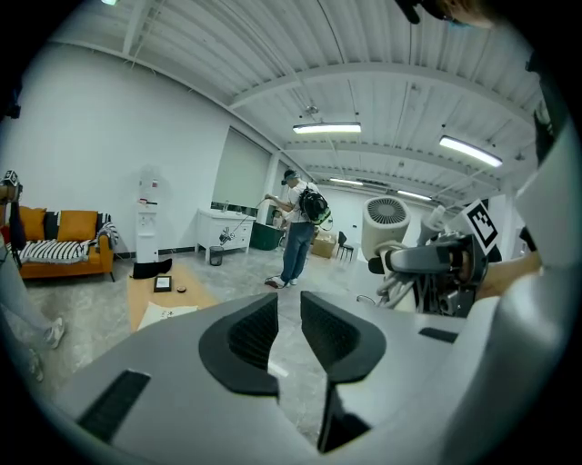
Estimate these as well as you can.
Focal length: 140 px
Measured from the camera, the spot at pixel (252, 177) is 319 cm away.
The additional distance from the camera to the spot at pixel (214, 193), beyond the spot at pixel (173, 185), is 80 cm.
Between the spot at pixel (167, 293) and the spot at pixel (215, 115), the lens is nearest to the spot at pixel (167, 293).
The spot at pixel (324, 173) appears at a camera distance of 457 cm.
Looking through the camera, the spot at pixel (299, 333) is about 108 cm away.
